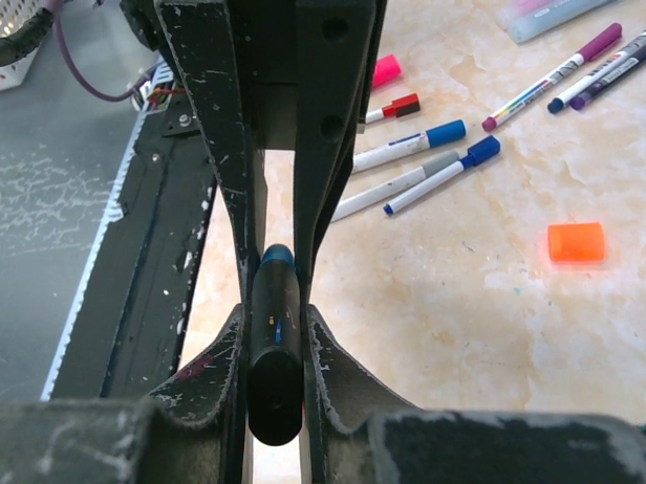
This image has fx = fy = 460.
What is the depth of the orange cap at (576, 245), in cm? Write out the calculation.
Actual span ≈ 2.6 cm
Endpoints: (576, 223), (576, 262)
Span in the image = 262 - 223 = 39 px
Distance = focal length · actual span / span in the image = 460 · 2.6 / 39 = 30.7 cm
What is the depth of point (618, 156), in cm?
33.2
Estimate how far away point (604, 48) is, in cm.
37.6
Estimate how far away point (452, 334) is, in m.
0.31
